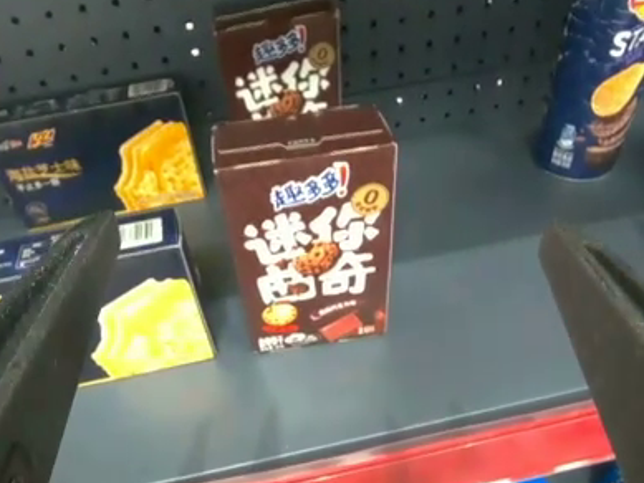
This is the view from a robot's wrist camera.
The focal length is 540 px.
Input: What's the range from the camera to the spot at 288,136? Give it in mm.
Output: The depth is 280 millimeters.
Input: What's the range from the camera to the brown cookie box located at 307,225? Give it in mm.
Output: The depth is 294 millimeters.
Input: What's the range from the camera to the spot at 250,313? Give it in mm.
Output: The depth is 335 millimeters.
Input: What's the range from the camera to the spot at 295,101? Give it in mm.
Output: The depth is 444 millimeters.
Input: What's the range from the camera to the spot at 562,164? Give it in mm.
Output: The depth is 482 millimeters.
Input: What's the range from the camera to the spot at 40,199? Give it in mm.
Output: The depth is 454 millimeters.
